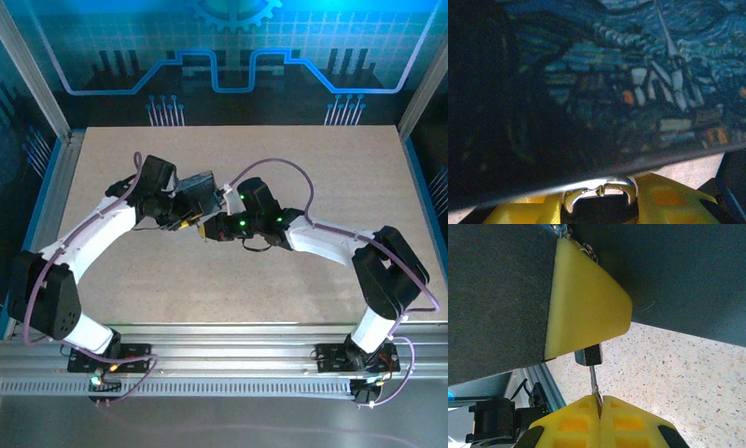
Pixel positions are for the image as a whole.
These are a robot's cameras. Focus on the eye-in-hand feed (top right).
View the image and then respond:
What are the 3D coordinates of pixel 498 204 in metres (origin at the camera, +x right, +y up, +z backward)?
(-0.033, -0.031, -0.060)

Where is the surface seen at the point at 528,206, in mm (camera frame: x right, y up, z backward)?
(-22, -31, -59)

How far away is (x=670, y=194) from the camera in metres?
0.069

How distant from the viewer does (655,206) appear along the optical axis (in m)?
0.058

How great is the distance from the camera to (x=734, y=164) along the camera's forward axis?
2.061 ft

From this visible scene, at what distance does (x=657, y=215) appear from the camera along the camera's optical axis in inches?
2.13

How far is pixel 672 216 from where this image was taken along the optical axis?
5.7cm

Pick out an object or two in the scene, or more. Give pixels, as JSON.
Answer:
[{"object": "padlock", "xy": [599, 190]}]

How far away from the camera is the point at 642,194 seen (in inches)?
2.58

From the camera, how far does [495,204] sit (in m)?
0.059

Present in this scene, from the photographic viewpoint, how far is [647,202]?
0.198ft
